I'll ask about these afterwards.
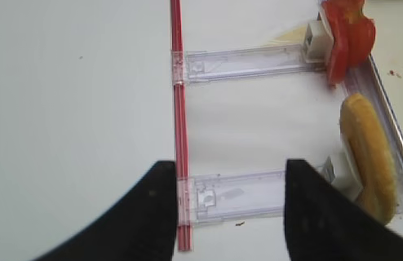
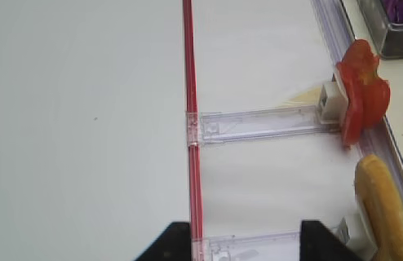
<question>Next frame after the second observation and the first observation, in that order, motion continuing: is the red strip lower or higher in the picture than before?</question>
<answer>higher</answer>
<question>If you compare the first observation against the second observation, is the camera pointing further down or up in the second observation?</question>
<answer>up</answer>
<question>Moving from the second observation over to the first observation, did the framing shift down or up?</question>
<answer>down</answer>
